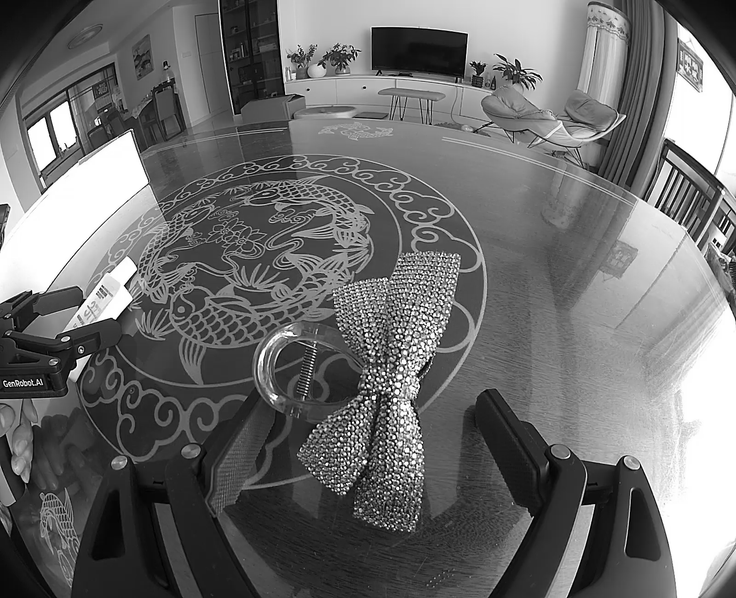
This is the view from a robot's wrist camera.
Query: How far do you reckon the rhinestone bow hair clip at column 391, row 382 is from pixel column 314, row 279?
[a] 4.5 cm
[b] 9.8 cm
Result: [b] 9.8 cm
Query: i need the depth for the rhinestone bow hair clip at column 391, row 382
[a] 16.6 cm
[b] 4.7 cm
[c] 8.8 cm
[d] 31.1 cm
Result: [c] 8.8 cm
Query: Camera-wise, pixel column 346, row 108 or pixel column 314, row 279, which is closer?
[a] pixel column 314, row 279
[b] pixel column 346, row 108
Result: [a] pixel column 314, row 279
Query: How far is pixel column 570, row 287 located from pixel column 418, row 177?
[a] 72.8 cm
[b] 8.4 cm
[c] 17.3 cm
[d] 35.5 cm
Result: [c] 17.3 cm
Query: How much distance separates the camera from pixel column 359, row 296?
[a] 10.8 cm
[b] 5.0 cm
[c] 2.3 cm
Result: [a] 10.8 cm
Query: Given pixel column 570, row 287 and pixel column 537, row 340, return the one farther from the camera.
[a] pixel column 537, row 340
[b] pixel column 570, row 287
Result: [b] pixel column 570, row 287
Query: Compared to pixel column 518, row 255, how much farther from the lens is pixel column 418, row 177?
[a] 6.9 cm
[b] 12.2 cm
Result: [a] 6.9 cm
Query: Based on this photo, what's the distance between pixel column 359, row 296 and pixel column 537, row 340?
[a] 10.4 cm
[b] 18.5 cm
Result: [a] 10.4 cm
